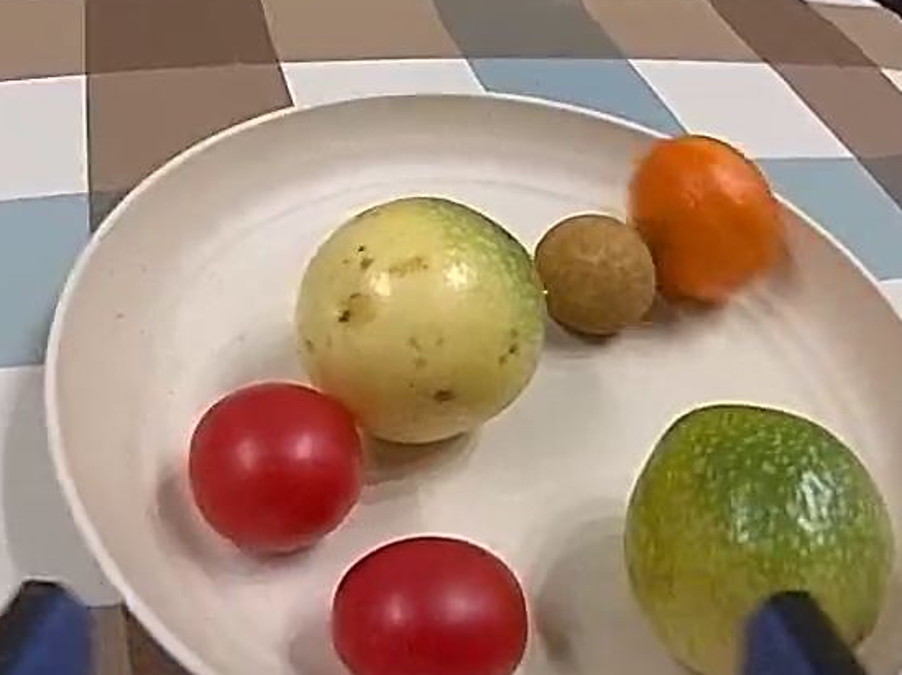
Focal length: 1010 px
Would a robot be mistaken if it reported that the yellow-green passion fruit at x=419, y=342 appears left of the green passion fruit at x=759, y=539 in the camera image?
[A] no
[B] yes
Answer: [A] no
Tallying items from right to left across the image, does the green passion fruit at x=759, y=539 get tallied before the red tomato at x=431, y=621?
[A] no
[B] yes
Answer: [B] yes
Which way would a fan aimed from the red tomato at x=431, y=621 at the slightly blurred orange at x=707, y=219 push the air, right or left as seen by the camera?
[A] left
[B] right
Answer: [B] right
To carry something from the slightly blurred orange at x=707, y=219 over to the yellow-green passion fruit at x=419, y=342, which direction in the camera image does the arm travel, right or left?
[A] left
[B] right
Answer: [A] left
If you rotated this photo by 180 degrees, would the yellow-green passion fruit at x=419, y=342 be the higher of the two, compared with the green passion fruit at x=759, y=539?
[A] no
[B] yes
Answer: [A] no
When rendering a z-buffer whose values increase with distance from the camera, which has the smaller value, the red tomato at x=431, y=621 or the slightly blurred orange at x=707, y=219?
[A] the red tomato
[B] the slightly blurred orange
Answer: [A] the red tomato
